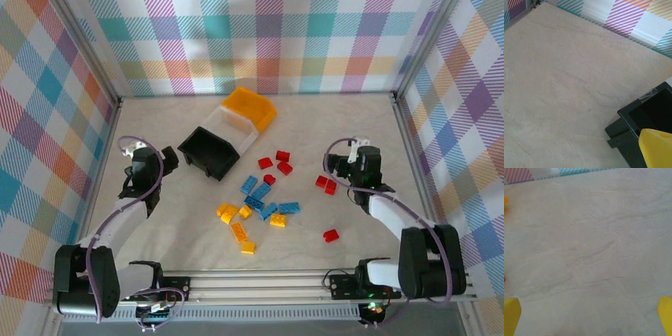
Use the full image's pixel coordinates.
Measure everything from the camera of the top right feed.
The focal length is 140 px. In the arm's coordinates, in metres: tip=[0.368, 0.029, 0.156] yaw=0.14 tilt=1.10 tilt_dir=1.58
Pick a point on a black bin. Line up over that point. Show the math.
Black bin: pixel (655, 115)
Where the gripper would land: (548, 162)
Error right in the picture ≈ 0.194 m
Error up in the picture ≈ 0.077 m
Picture right, in the arm's axes = (cos(yaw), sin(yaw)) = (cos(0.14), sin(0.14)) = (0.990, 0.140)
Picture up, in the arm's axes = (-sin(yaw), cos(yaw)) = (-0.140, 0.990)
Move = error right × picture right + error up × picture up = 0.194 × (0.990, 0.140) + 0.077 × (-0.140, 0.990) = (0.181, 0.103) m
Goal = tip + move = (0.368, 0.029) + (0.181, 0.103) = (0.549, 0.132) m
Length of the move = √(0.181² + 0.103²) = 0.208 m
Lined up before the move (within 0.02 m)? 0.208 ≥ 0.02, so no
